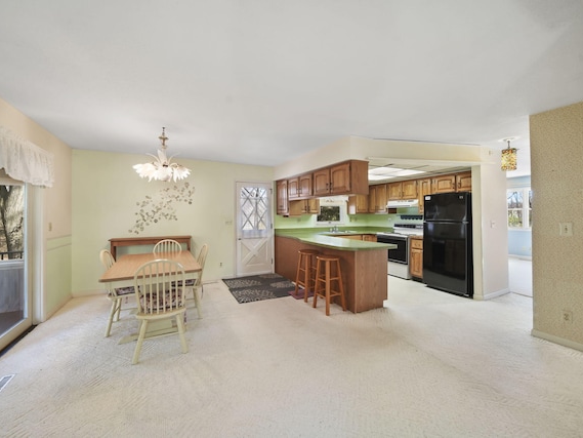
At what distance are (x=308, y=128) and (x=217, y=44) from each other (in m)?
1.68

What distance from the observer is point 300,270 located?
13.5 ft

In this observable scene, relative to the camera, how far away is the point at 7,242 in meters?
2.41

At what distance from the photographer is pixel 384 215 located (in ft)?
20.7

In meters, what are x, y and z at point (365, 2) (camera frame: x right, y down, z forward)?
(0.37, -1.10, 1.26)

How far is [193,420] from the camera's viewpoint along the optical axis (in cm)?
152

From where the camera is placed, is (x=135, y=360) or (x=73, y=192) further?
(x=73, y=192)

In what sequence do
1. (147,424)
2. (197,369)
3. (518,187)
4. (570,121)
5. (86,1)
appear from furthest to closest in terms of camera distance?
(518,187) > (570,121) > (197,369) > (147,424) > (86,1)

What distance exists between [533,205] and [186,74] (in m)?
3.67

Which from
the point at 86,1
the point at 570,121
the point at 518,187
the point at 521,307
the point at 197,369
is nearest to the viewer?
the point at 86,1

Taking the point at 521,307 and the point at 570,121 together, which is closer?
the point at 570,121

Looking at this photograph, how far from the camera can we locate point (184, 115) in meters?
2.54

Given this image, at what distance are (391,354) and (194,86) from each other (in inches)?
117

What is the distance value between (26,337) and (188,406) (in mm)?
2264

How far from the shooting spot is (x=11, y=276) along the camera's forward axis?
249 cm

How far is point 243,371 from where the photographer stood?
2.00 meters

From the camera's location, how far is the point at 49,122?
2.64 metres

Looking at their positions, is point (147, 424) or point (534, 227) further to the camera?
point (534, 227)

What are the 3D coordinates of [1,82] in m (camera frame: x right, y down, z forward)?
(-2.39, -1.12, 1.84)

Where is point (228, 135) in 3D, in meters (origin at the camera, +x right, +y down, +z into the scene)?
(-0.86, -1.13, 3.24)

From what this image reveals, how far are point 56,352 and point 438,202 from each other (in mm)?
5427

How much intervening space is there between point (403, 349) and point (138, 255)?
3490 mm

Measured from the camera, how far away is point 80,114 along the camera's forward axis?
95.3 inches
